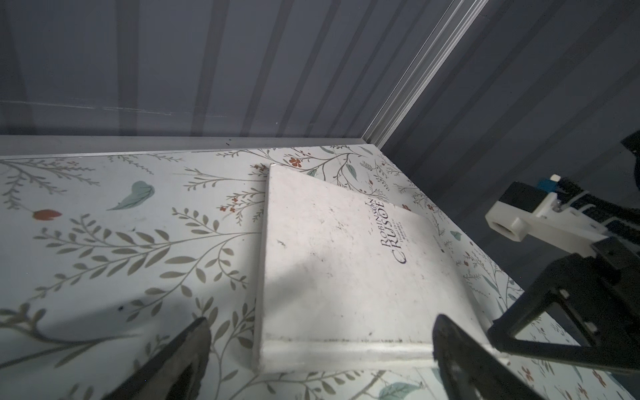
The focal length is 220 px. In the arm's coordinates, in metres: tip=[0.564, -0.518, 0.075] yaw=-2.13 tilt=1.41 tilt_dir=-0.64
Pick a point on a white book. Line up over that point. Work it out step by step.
White book: at (358, 277)
Where the gripper would land: (289, 357)
Offset right in the picture ≈ 0.049 m
Offset up in the picture ≈ 0.056 m
Picture right, in the arm's axes = (cos(yaw), sin(yaw)) = (cos(-2.13), sin(-2.13)) = (-0.531, -0.848)
Picture up, in the arm's axes = (-sin(yaw), cos(yaw)) = (0.848, -0.531)
Move = offset right × picture right + offset up × picture up = 0.049 × (-0.531, -0.848) + 0.056 × (0.848, -0.531) = (0.021, -0.071) m
Target = tip + move = (0.564, -0.518) + (0.021, -0.071) = (0.585, -0.589) m
Distance to move = √(0.021² + (-0.071)²) = 0.074 m
Lined up already (within 0.02 m)? 0.074 ≥ 0.02, so no
